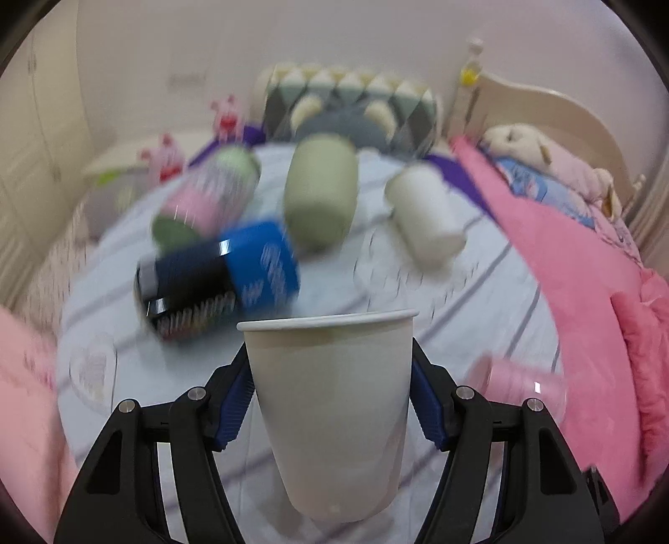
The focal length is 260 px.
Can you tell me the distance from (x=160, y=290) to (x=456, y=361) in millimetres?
219

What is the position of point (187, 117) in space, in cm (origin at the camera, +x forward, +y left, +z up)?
(102.7, 74.5, 83.2)

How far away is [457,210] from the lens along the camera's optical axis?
0.315 m

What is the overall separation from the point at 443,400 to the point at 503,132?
1.218 m

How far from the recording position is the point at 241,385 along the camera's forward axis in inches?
3.44

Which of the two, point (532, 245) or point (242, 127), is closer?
point (532, 245)

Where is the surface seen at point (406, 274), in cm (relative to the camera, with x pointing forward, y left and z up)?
(23.4, -7.3, 0.0)

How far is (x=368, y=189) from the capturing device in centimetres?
32.1

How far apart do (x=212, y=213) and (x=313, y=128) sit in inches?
27.56

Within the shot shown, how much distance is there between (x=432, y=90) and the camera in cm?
83.4

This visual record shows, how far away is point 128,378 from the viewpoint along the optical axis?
0.461 feet

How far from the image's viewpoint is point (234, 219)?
231 mm

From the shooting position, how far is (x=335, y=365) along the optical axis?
3.09 inches

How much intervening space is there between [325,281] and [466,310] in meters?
0.134

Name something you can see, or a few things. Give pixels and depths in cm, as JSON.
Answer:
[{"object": "pink-green can", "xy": [205, 201], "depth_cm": 19.1}, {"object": "blue can", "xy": [222, 280], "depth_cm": 14.8}, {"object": "white paper cup", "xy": [333, 410], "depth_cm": 7.9}]

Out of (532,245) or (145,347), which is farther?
(532,245)

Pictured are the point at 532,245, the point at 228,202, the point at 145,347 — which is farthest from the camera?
the point at 532,245

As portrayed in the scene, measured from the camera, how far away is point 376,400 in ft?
0.265
